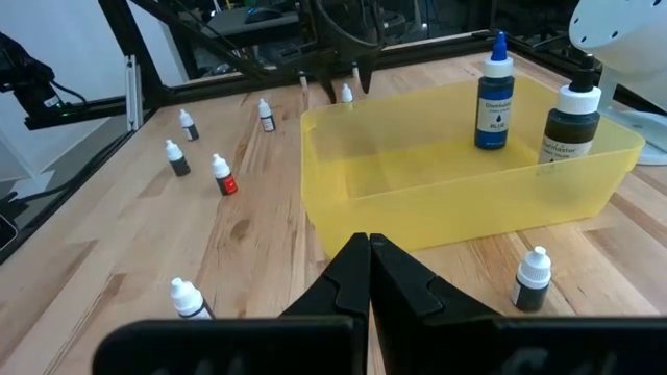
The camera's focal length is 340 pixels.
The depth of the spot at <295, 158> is 44.4 centimetres.
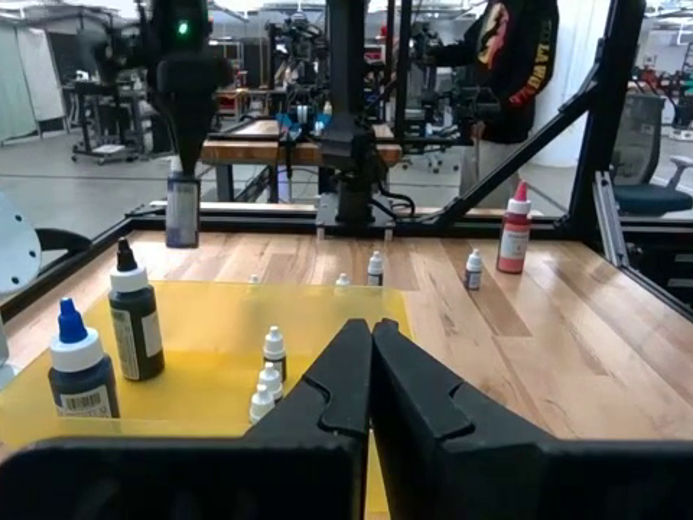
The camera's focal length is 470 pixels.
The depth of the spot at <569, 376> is 41.2 centimetres.
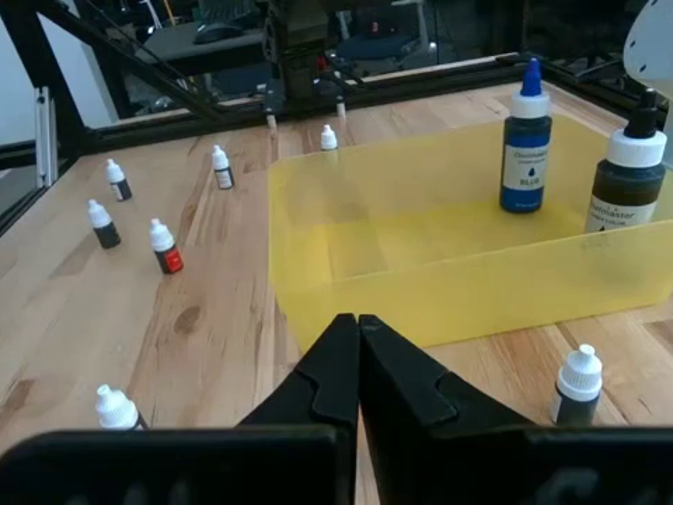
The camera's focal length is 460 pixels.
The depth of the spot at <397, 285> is 25.0 centimetres.
